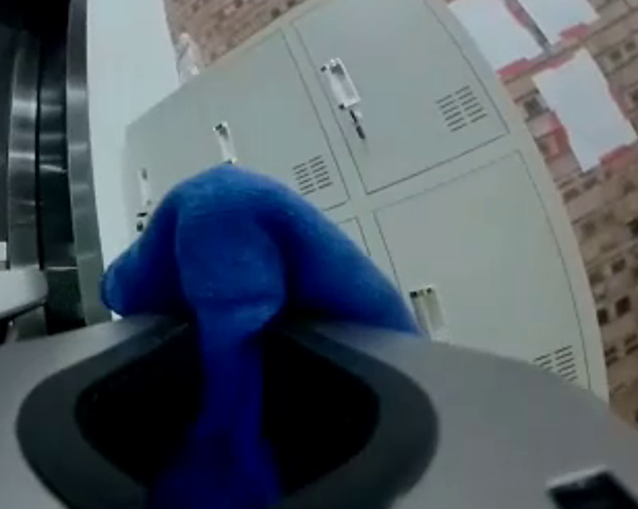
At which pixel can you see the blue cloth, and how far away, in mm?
[230, 313], 99 mm

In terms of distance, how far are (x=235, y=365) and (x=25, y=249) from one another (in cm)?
90.1

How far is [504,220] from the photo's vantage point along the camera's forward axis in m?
0.49

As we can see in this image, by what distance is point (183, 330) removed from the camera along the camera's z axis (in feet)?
0.30

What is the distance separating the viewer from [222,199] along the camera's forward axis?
0.09 meters

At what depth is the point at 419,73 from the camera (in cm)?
49.9

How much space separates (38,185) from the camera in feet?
2.18

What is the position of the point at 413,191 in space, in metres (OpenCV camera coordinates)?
(0.160, -0.100, 0.532)

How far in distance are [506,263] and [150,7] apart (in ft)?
5.69

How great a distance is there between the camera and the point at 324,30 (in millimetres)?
536

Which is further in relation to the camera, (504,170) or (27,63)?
(27,63)

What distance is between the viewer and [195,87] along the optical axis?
0.65 meters

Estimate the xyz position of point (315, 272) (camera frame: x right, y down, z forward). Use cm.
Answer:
(-0.1, 0.6, 10.5)

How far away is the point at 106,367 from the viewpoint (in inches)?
2.46

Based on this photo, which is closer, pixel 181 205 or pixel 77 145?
pixel 181 205

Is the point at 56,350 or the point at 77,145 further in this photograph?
the point at 77,145

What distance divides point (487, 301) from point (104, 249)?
0.80 meters

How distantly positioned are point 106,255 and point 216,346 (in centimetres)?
74.3
